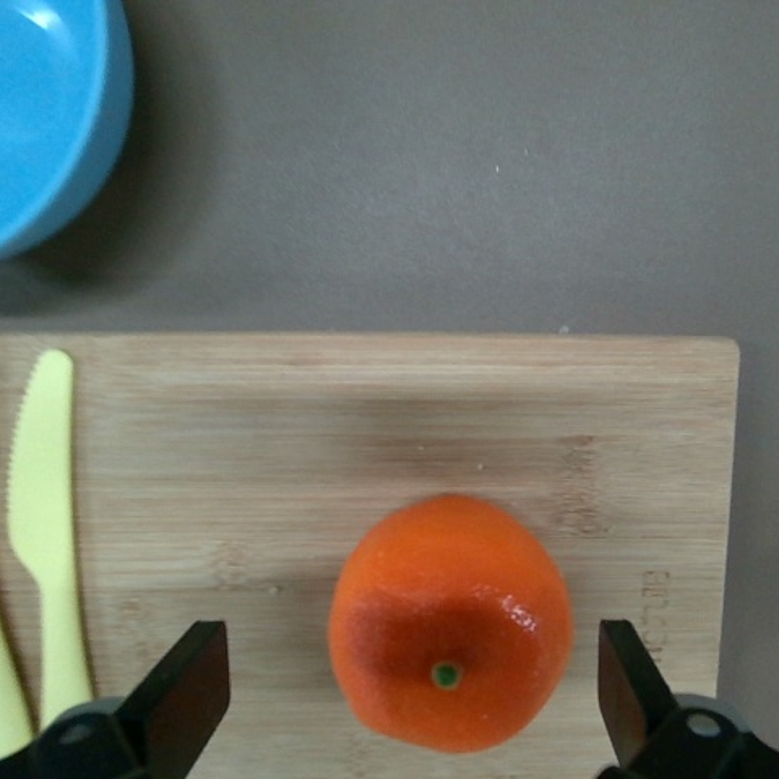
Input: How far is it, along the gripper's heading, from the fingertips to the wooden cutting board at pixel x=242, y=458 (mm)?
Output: 54
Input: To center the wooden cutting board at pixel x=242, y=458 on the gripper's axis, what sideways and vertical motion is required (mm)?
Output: left 62, up 36
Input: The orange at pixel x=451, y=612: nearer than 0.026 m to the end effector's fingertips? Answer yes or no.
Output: yes
